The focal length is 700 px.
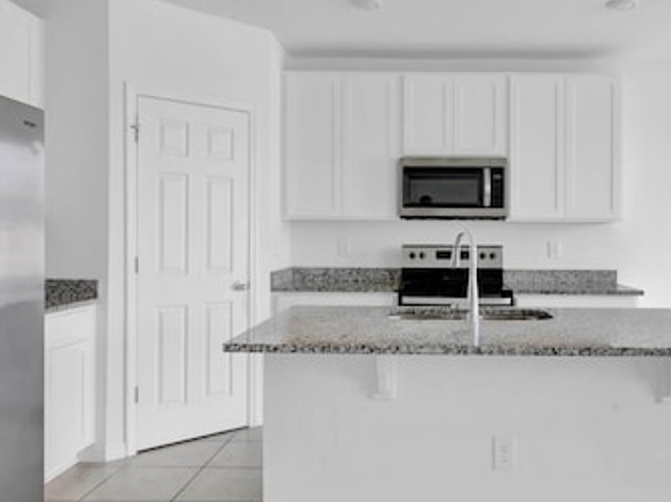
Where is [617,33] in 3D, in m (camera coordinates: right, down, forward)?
(1.77, -1.37, 4.20)

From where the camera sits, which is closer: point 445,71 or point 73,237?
point 73,237

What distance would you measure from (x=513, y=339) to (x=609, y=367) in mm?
432

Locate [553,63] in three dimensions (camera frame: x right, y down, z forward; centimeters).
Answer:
(156, -135, 485)

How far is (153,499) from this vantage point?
3.32 m

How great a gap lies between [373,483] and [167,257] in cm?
200

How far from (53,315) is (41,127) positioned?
0.95m

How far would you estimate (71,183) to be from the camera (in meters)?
3.84

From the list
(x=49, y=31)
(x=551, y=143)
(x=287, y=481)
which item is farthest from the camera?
(x=551, y=143)

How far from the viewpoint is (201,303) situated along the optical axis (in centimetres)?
413

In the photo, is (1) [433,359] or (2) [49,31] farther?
(2) [49,31]

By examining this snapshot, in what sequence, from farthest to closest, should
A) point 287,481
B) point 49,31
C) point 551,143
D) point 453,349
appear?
point 551,143 → point 49,31 → point 287,481 → point 453,349

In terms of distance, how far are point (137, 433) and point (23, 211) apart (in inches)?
65.2

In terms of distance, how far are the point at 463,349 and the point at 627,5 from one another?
254 centimetres

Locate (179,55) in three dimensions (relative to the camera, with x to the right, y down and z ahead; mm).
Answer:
(-866, -1108, 4037)

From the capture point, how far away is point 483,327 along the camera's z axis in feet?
8.40

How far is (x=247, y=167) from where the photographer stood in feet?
14.2

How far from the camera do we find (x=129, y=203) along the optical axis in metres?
3.87

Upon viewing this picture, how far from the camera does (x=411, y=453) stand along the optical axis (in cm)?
250

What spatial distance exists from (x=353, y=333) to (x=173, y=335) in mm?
1895

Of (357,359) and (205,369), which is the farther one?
(205,369)

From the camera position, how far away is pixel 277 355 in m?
2.56

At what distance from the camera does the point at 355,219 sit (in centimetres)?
483
